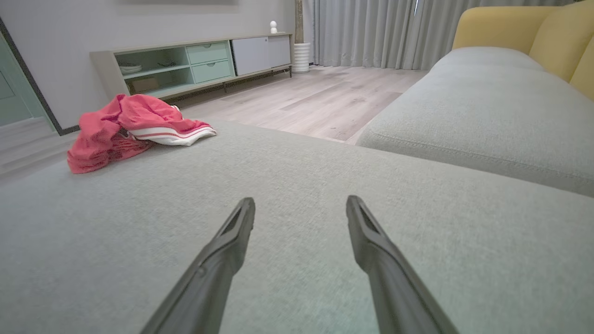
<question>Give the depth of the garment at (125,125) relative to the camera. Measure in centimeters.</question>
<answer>34.6 centimeters</answer>
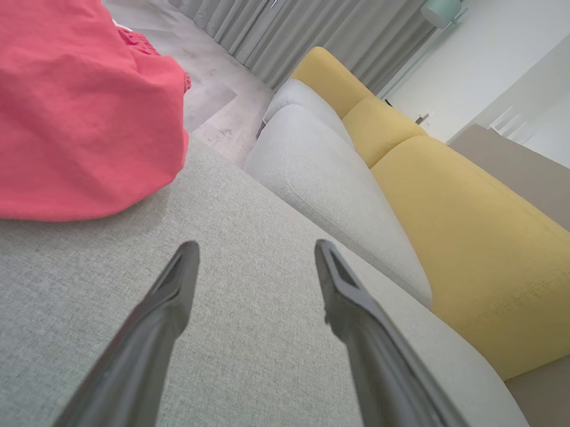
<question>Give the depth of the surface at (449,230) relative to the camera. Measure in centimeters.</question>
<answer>97.9 centimeters</answer>
